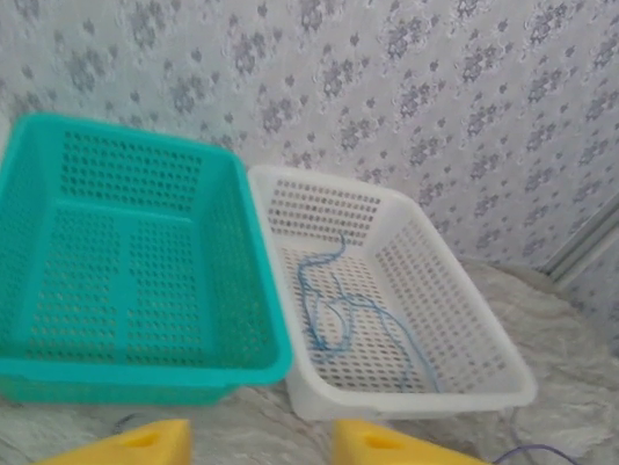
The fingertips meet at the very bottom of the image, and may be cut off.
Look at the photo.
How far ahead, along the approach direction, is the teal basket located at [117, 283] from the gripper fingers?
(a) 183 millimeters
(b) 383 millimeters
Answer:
b
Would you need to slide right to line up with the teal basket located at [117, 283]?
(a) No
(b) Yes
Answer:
a
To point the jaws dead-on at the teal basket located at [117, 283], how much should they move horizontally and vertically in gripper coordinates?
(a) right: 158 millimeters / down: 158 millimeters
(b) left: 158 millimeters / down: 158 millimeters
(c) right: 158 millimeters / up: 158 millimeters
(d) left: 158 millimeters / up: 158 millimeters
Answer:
b
